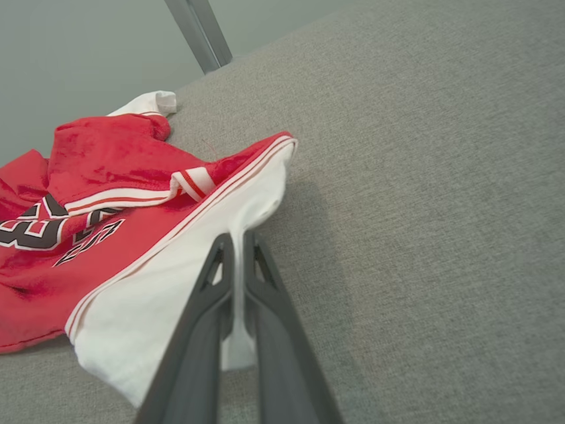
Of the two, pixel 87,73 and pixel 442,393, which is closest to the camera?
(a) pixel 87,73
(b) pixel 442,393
b

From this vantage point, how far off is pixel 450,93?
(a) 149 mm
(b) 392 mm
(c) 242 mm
c

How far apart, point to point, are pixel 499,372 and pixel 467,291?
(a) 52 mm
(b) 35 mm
b

